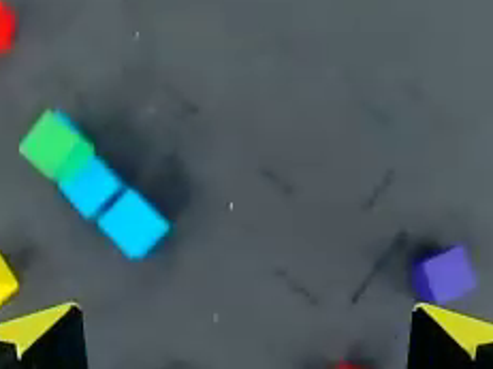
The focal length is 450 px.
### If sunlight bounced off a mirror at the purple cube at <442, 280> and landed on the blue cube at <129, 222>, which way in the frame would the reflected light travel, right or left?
left

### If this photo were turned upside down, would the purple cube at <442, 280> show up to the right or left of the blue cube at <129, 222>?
left

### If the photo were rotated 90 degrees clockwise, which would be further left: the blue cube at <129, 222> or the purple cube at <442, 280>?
the purple cube

